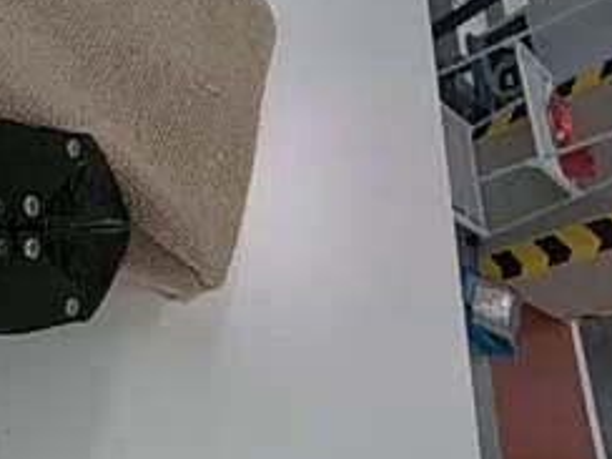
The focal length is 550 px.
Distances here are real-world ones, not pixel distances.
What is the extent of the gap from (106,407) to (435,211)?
288 mm

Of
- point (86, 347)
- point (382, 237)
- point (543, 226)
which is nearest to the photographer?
point (86, 347)

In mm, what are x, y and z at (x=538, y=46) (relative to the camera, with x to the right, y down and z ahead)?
(969, -766, 2248)

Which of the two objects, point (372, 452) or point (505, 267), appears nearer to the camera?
point (372, 452)

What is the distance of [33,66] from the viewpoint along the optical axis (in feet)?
0.652

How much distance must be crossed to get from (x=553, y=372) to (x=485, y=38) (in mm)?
1582

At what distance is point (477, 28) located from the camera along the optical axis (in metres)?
2.719

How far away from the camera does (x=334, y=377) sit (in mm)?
294

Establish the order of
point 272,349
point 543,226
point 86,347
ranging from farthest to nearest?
point 543,226 → point 272,349 → point 86,347

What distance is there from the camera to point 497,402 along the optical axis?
2059 mm

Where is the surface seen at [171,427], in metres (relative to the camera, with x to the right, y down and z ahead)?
(-0.054, 0.080, 0.222)

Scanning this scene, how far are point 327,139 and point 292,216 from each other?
7.4 centimetres

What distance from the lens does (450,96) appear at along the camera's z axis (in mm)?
2427

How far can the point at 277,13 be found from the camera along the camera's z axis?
36.9 centimetres

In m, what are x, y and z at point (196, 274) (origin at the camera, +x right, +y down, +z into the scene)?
(-0.045, 0.018, 0.224)

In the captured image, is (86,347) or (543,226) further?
(543,226)

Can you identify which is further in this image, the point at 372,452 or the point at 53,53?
the point at 372,452

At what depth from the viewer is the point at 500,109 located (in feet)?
7.915

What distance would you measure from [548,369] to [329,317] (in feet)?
8.034

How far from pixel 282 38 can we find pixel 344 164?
94mm

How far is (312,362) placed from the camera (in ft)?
0.938

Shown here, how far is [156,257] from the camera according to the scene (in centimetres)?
22.2

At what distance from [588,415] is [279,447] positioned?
9.150ft
